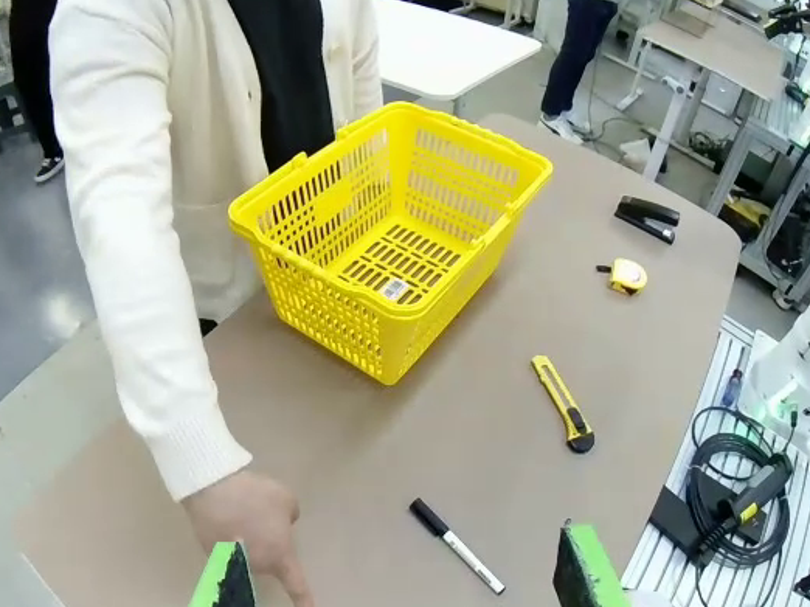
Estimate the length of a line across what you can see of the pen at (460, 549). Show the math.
Real span ~ 13.6 cm
Edges: (413, 502), (502, 591)
Span in pixels = sqrt((502 - 413)**2 + (591 - 502)**2) = 126 px
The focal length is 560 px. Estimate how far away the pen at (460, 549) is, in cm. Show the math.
Distance = focal length * real span / span in pixels = 560 * 13.6 / 126 = 60.4 cm
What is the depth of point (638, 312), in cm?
79.8
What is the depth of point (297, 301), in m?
0.634
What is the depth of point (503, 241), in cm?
70.5
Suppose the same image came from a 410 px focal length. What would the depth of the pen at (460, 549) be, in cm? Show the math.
Distance = focal length * real span / span in pixels = 410 * 13.6 / 126 = 44.3 cm
